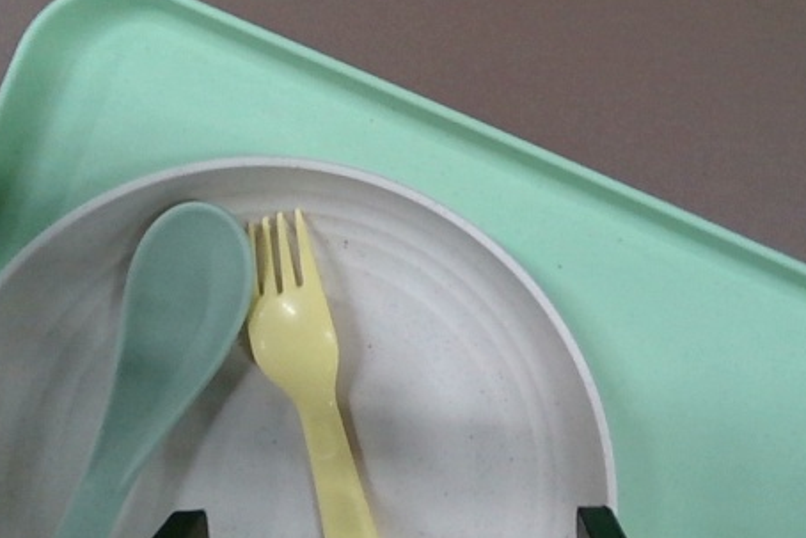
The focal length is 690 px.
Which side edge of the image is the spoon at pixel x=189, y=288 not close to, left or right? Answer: Right.
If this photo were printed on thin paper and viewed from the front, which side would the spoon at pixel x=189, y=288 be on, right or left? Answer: Left.
